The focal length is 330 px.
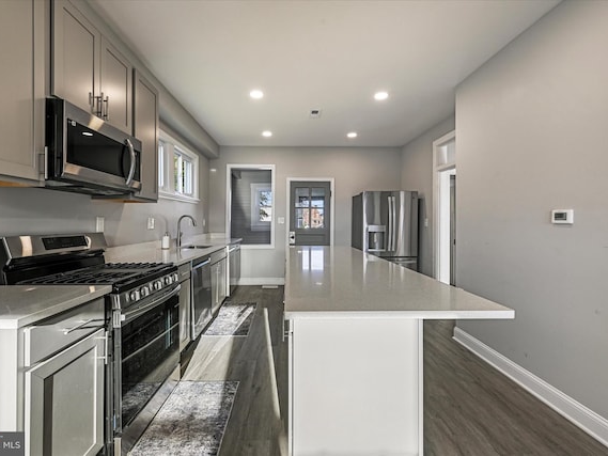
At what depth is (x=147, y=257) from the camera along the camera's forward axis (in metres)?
2.63

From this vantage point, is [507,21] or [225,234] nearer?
[507,21]

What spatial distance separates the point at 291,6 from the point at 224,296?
3565 millimetres

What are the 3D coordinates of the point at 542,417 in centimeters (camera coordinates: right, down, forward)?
(146, 116, 205)

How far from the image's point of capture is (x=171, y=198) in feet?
13.1

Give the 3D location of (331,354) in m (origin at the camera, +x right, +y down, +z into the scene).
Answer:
(0.12, 0.53, 1.38)

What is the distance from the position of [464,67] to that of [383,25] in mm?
1106

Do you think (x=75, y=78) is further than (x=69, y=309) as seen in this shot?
Yes

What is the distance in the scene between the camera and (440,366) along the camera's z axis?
2.72m

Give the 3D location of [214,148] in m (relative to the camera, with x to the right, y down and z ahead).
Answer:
(-1.51, -1.32, 5.40)

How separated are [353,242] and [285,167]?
1.83 metres

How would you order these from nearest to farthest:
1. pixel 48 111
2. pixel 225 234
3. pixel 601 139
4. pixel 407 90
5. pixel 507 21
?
pixel 48 111, pixel 601 139, pixel 507 21, pixel 407 90, pixel 225 234

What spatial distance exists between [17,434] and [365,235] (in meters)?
4.59

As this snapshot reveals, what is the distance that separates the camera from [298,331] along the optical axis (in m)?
1.38

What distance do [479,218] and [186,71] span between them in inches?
117

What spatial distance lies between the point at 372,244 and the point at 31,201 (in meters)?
4.31

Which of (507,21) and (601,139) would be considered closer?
(601,139)

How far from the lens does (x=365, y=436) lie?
1.38 metres

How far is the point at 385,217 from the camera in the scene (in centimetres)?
513

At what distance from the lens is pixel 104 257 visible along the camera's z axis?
2363 mm

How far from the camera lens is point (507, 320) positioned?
102 inches

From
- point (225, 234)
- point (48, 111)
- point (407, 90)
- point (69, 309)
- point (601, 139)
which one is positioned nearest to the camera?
point (69, 309)

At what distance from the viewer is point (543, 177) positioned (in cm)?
228
